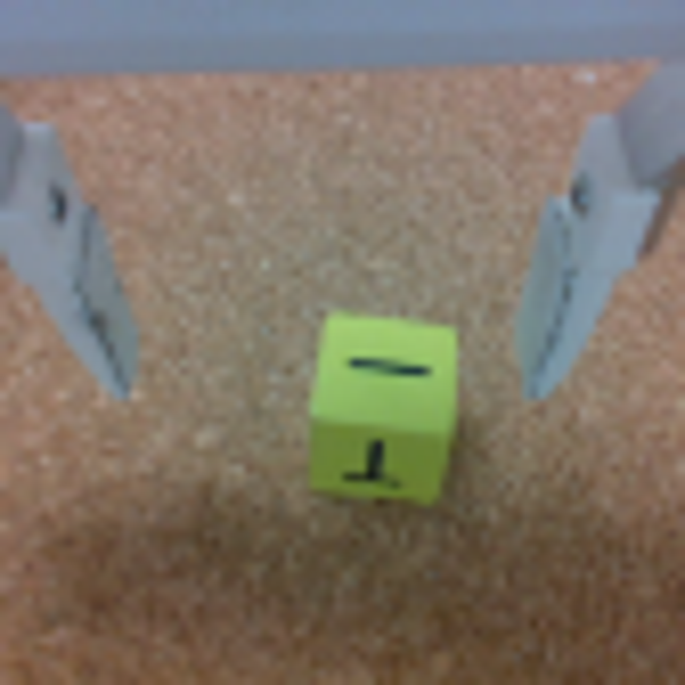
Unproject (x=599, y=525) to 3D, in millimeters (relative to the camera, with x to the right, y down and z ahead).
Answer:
(65, 48, 226)

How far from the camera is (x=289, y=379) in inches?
9.91

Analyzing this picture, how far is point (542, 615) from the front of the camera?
0.210 m

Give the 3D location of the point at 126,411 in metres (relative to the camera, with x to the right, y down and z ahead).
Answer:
(-0.063, 0.019, 0.242)

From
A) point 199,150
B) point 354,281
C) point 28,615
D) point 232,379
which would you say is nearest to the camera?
point 28,615

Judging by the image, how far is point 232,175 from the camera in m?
0.309

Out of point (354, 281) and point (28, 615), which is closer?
point (28, 615)

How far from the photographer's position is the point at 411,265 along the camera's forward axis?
0.931 feet

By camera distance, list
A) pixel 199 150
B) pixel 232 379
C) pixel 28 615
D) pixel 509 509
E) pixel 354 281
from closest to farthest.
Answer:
pixel 28 615, pixel 509 509, pixel 232 379, pixel 354 281, pixel 199 150

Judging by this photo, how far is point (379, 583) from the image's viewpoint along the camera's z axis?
0.213 metres

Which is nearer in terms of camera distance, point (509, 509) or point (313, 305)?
point (509, 509)

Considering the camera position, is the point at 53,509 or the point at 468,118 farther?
the point at 468,118

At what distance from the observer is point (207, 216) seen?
295 mm

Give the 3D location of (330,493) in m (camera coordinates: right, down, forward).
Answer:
(-0.005, 0.040, 0.228)

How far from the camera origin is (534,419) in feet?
0.808

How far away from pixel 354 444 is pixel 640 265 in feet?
0.438

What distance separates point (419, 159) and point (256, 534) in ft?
0.529

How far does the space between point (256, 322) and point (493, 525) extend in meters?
0.095

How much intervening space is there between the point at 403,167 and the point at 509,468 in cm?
13.0

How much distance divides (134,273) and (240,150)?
0.230 feet

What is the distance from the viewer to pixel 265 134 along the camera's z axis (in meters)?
0.324

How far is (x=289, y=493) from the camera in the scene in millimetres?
228

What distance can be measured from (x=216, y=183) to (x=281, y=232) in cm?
3.4
